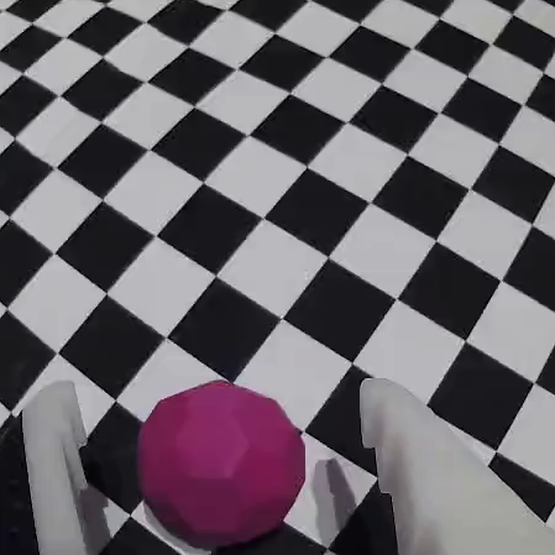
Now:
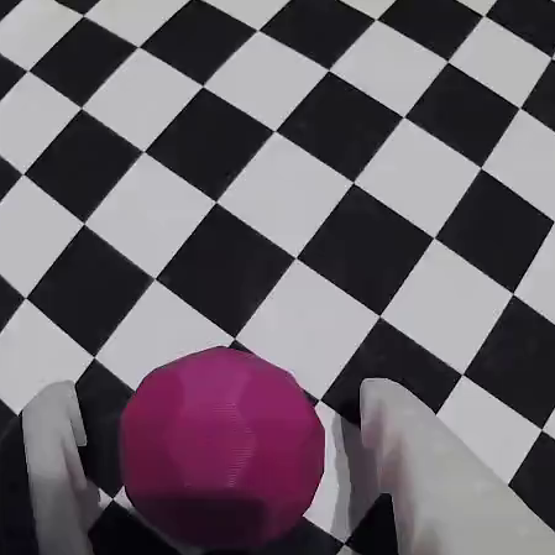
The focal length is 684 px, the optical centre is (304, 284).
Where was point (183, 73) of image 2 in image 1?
[187, 171]
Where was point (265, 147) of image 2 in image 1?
[255, 231]
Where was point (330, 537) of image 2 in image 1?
[315, 543]
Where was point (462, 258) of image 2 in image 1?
[421, 314]
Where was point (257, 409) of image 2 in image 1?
[248, 418]
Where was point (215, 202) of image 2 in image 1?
[215, 275]
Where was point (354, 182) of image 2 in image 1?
[328, 257]
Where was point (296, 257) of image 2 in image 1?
[282, 318]
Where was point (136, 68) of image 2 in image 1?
[147, 167]
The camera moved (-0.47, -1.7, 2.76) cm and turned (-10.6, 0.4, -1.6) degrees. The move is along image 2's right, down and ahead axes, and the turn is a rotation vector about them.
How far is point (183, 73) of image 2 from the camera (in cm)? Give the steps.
Match in image 1: (187, 171)
Lens distortion: too large to triangulate
Depth by eye ≈ 14.6 cm
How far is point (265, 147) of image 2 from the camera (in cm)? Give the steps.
Match in image 1: (255, 231)
Lens distortion: small
Corrected for the turn = (255, 231) rotated by (10.6, -0.4, 1.6) degrees = (252, 99)
Parallax in y = 99 − 147 = -48 px
Pixels from centre = 99 − 284 = -185 px
Depth = (focal length × move down − pixels from centre × move ahead) ÷ parallax = (684 × (-1.7) − (-185) × 2.76) ÷ (-48) = (-1162.8 − (-510.6)) ÷ (-48) = -652.2 ÷ (-48) = 13.6 cm
